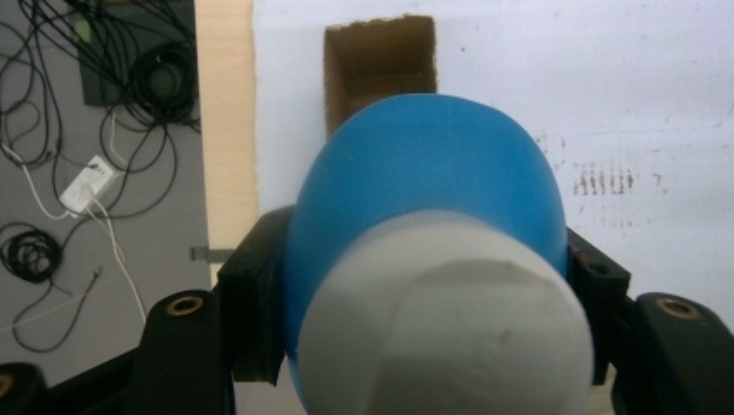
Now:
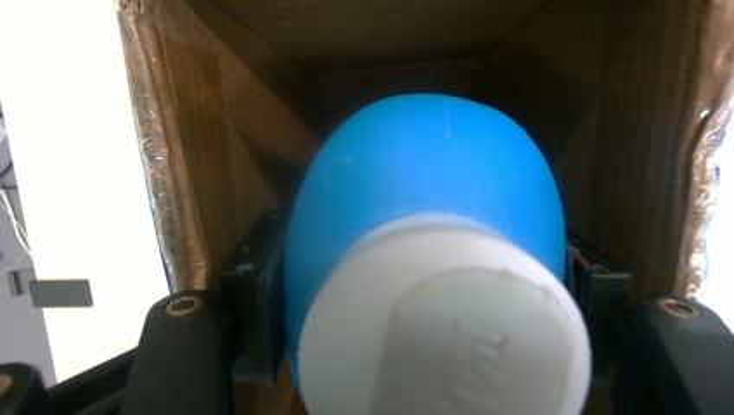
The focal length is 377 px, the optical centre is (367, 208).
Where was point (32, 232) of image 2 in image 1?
[210, 224]
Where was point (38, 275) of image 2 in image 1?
[210, 247]
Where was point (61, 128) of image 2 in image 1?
[230, 173]
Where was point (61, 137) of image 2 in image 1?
[229, 177]
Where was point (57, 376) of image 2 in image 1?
hidden
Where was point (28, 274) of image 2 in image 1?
[205, 246]
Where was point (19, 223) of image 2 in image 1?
[204, 220]
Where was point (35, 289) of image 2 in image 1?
[208, 254]
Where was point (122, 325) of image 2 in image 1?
hidden
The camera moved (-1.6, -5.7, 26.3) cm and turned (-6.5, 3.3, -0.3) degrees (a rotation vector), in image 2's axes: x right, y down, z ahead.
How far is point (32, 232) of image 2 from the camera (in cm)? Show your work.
In image 1: (210, 224)
Lens distortion: small
With the camera's turn undone = (210, 224) rotated by (6.5, -3.3, 0.3) degrees = (184, 180)
Parallax in x = 184 - 32 = 152 px
Pixels from centre = 184 - 367 = -183 px
Depth = (focal length * move right - pixels from centre * move ahead) / parallax = (377 * (-1.6) - (-183) * 26.3) / 152 = (-603.2 - (-4812.9)) / 152 = 4209.7 / 152 = 27.7 cm
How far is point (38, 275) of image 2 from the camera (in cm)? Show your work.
In image 1: (210, 247)
Lens distortion: small
With the camera's turn undone = (210, 247) rotated by (6.5, -3.3, 0.3) degrees = (185, 204)
Parallax in x = 185 - 38 = 147 px
Pixels from centre = 185 - 367 = -182 px
Depth = (focal length * move right - pixels from centre * move ahead) / parallax = (377 * (-1.6) - (-182) * 26.3) / 147 = (-603.2 - (-4786.6)) / 147 = 4183.4 / 147 = 28.5 cm
